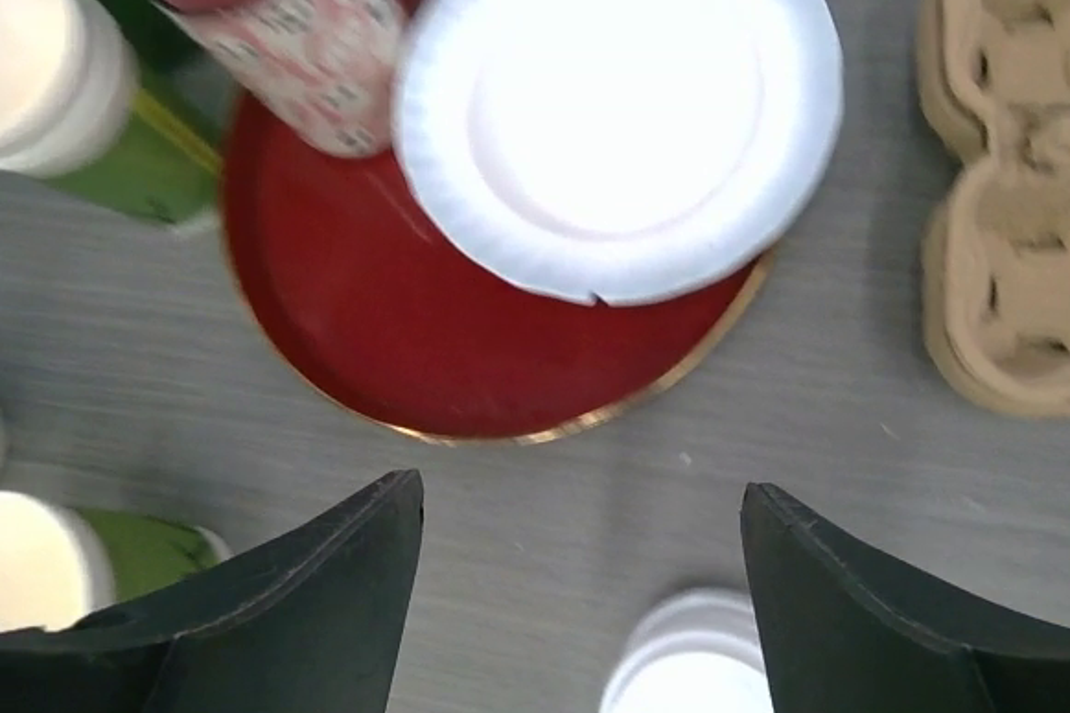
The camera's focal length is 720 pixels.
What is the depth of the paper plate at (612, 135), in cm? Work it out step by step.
True span ≈ 20.4 cm
Edges: (395, 138), (835, 138)
Span in the image = 835 - 395 = 440 px
Distance from the camera = focal length · true span / span in the image = 720 · 20.4 / 440 = 33.4 cm
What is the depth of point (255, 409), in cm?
38.7
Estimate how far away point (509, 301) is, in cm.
36.9
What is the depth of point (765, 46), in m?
0.334
